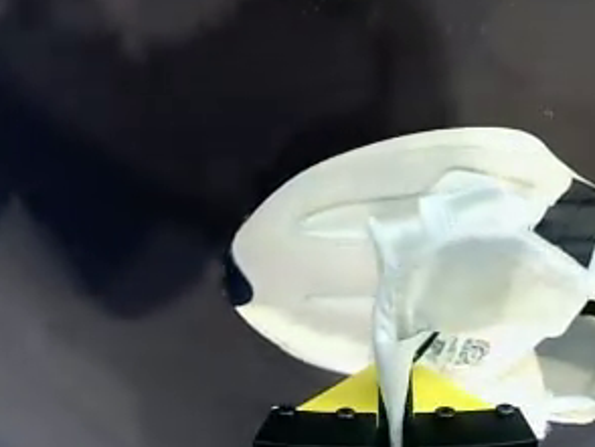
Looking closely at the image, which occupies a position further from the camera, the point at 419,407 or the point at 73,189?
the point at 73,189

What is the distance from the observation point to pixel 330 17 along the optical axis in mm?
170

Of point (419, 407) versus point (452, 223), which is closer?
point (419, 407)

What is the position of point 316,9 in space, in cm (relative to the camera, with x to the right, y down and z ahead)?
(0.5, -9.2, 17.0)

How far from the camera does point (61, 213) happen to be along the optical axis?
0.207 meters

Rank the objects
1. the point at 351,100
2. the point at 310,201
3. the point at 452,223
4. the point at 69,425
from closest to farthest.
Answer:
the point at 452,223
the point at 310,201
the point at 351,100
the point at 69,425

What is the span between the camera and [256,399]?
0.233m

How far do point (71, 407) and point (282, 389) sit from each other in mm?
158

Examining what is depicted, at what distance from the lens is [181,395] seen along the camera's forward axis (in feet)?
0.776

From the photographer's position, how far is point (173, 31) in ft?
0.580

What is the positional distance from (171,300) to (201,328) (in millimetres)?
22

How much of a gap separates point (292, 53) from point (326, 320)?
0.112 m

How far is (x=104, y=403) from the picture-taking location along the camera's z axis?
9.67 inches

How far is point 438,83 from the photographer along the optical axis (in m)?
0.175

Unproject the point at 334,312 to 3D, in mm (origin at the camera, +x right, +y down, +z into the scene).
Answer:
(12, 31, 148)

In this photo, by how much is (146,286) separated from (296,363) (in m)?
0.089

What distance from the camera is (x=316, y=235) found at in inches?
5.85

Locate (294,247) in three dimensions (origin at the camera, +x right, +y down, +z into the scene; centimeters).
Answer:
(-0.1, 0.8, 15.1)

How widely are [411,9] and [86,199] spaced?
0.182 metres

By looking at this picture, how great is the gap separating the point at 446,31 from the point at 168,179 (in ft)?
0.472

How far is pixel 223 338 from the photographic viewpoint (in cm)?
22.1

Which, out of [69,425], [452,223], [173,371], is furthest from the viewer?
[69,425]

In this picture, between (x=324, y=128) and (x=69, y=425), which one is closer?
(x=324, y=128)
